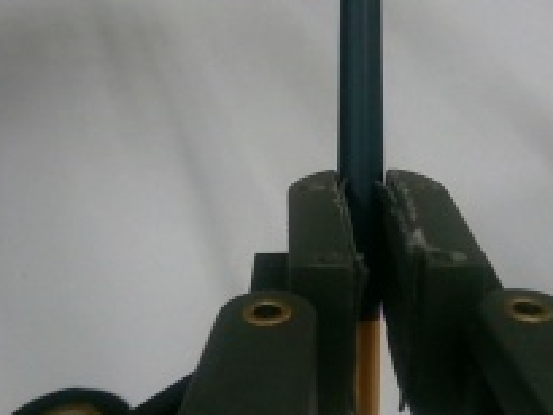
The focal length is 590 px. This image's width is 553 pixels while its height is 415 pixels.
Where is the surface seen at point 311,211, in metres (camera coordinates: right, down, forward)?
(0.006, 0.001, 0.095)

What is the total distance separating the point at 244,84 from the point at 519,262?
14.5 cm

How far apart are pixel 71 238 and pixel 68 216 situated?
0.035 ft

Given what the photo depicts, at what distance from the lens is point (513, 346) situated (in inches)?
2.56

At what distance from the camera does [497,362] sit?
0.216 ft

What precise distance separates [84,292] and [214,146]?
80mm

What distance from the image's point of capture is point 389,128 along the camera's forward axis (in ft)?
0.824

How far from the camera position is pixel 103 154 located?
25.7 cm

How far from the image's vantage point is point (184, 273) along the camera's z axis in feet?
0.711

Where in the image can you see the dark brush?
(360,66)

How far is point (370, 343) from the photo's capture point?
3.97 inches

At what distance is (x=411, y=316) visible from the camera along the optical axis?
79 mm

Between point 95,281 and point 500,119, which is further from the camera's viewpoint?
point 500,119

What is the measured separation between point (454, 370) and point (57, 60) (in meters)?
0.272

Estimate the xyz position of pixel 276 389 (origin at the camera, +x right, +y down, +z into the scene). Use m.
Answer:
(0.000, 0.019, 0.060)

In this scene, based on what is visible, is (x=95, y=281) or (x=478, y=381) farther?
(x=95, y=281)

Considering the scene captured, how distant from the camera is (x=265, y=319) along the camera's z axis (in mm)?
75

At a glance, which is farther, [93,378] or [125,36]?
[125,36]
